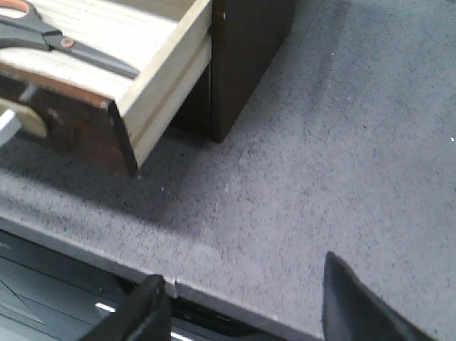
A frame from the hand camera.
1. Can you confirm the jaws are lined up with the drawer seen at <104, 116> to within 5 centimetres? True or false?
False
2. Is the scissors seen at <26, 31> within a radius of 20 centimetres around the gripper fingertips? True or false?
False
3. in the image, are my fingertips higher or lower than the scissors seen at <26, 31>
Lower
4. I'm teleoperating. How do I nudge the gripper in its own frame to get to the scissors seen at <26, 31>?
196 millimetres left, 74 millimetres up, 293 millimetres forward
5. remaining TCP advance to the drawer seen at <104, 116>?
152 millimetres
